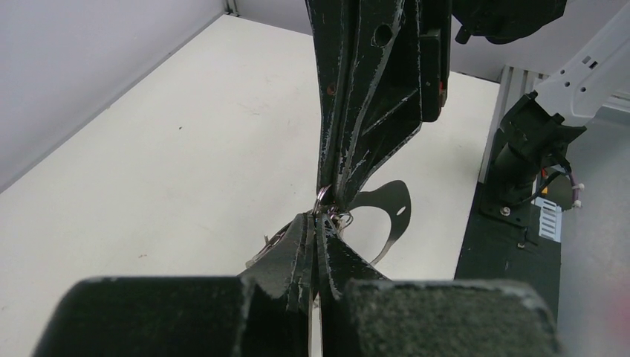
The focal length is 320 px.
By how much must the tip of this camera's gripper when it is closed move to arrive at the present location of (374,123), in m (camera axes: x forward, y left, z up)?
(0.019, -0.031, 0.048)

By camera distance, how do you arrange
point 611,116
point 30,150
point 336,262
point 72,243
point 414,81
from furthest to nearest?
point 611,116
point 30,150
point 72,243
point 414,81
point 336,262

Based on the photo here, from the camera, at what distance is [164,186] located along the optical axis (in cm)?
52.7

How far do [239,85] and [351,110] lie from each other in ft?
1.891

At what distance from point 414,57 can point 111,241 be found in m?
0.494

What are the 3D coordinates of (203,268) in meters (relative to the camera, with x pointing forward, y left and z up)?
(0.447, 0.160, -0.121)

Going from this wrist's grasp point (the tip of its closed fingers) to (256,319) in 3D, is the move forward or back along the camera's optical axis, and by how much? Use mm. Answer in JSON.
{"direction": "back", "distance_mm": 111}

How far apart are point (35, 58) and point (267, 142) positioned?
15.87 inches

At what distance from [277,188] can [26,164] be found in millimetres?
451

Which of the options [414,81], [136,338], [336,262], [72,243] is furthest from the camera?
[72,243]

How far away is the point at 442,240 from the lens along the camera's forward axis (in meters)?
0.464

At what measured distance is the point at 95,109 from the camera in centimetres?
63.4

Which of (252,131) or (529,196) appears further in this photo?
(252,131)

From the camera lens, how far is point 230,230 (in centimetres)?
48.0

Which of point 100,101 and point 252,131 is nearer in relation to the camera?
point 252,131

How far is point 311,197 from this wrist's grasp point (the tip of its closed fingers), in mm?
361

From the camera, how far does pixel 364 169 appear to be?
0.171 meters

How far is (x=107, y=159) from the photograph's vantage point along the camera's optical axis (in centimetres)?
56.2

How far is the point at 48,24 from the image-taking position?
20.69 inches

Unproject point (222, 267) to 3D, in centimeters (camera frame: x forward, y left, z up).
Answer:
(44.7, 13.4, -12.0)

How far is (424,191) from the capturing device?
1.680 ft

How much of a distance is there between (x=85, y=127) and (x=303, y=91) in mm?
425

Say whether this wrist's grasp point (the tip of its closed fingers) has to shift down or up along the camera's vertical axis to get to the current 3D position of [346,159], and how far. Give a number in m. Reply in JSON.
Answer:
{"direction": "up", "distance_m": 0.028}

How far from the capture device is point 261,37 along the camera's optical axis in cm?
77.5

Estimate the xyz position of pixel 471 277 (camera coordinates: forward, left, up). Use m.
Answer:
(0.431, -0.205, -0.129)

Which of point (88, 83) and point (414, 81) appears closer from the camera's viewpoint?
point (414, 81)

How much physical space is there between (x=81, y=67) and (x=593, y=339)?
0.903 meters
